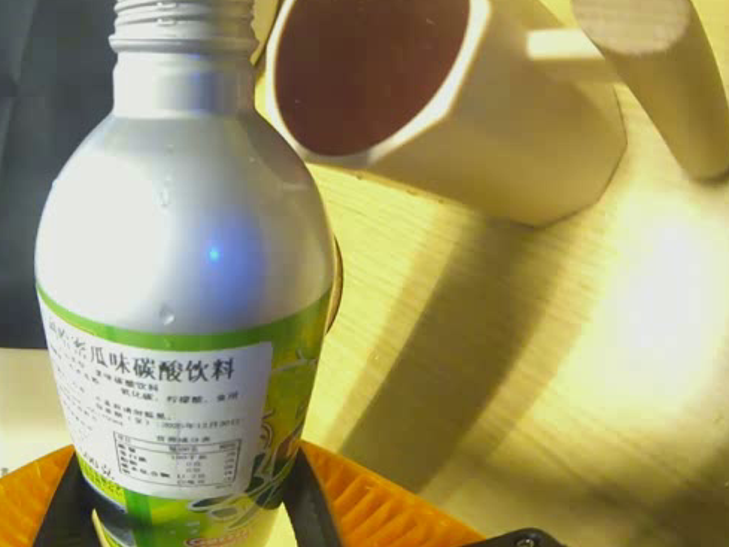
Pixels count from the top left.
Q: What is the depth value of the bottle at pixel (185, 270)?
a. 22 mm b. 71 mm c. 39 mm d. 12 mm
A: b.
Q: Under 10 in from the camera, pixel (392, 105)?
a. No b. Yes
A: b.
